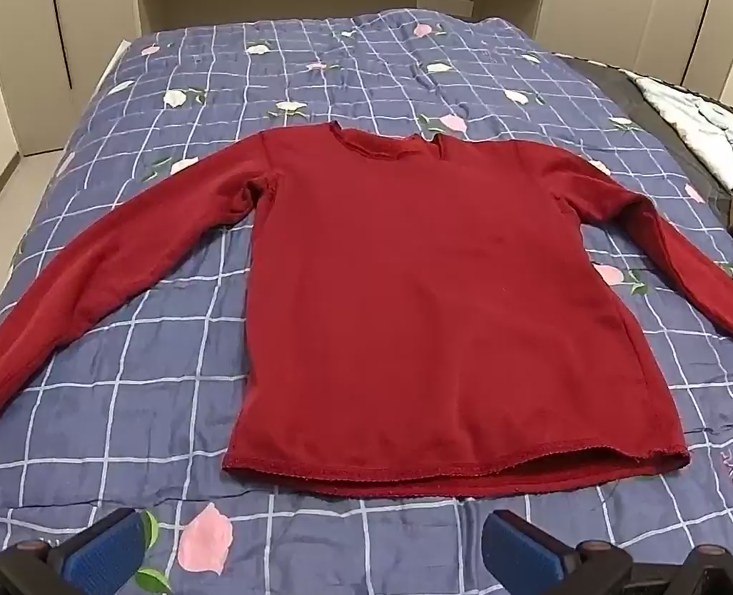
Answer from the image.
Estimate how far from the lens the point at 203,163 is. Answer: 61.4 cm.
Depth reading at the red long-sleeved shirt seen at 424,313? Answer: 46.0 cm.
What's the z-distance of the point at 232,118 from the camera? Answer: 74.5 cm.
Does the point at 601,78 lie beyond 70 cm of the camera? Answer: Yes.
farther from camera: the point at 191,218 or the point at 166,73? Answer: The point at 166,73.
Give the depth of the point at 36,111 relative to the camera. Answer: 156.9 cm.
How far is the point at 233,182 from where the picture was taken? Answer: 56.8 cm.
